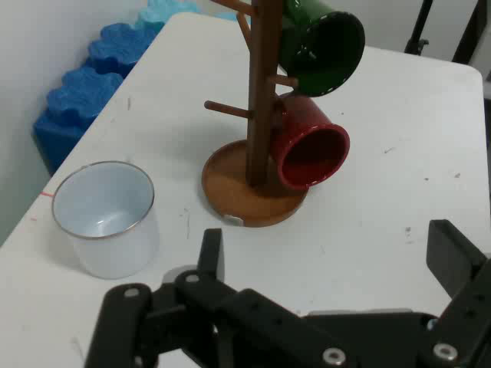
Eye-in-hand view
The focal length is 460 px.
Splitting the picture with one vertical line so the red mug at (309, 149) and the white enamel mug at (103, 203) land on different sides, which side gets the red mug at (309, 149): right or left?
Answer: Right.
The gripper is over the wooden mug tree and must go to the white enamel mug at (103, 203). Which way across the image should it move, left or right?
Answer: Left.
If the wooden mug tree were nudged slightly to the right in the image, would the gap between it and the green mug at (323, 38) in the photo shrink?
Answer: Yes.
